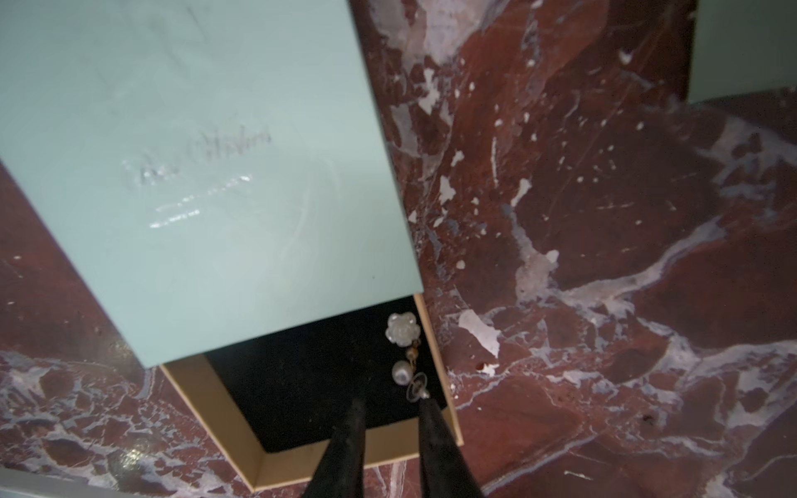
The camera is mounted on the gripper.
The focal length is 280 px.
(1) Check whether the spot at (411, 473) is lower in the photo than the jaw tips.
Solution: Yes.
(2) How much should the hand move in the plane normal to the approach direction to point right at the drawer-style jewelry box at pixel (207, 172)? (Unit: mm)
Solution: 46 to the left, then 73 up
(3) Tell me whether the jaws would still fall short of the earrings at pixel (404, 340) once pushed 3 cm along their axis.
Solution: No.
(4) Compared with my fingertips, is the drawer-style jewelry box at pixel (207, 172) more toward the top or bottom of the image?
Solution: Top.
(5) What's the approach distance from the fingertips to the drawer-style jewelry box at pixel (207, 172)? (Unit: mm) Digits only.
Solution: 7
